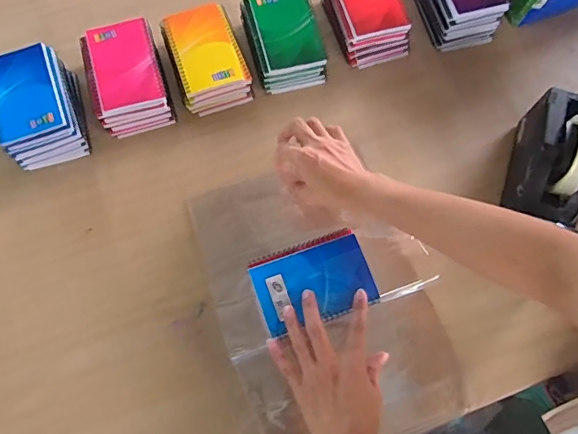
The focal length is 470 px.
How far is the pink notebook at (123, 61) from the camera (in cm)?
62.3
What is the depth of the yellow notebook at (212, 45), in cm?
65.6
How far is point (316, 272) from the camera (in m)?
0.536
